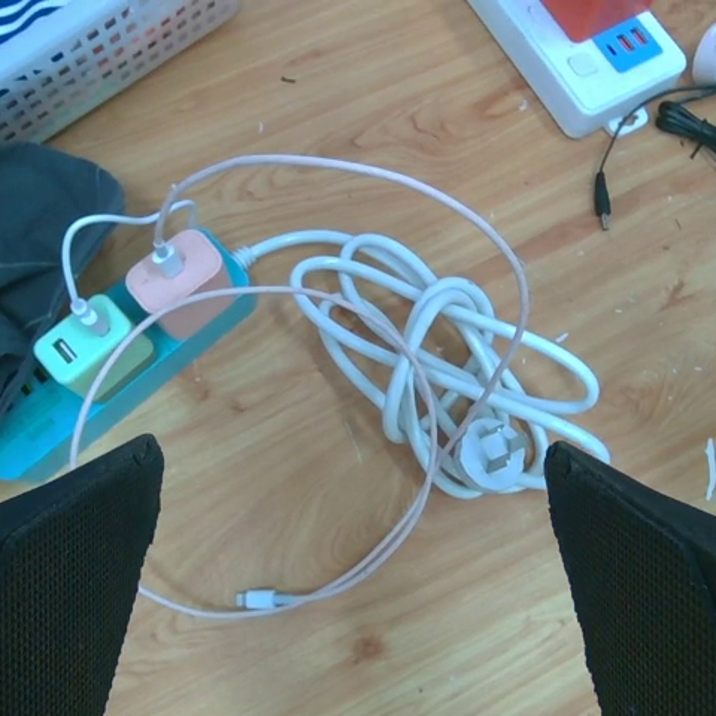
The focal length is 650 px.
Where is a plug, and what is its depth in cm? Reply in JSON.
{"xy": [492, 443], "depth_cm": 30.4}
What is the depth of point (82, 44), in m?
0.32
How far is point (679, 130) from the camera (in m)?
0.39
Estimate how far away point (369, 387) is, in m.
0.33
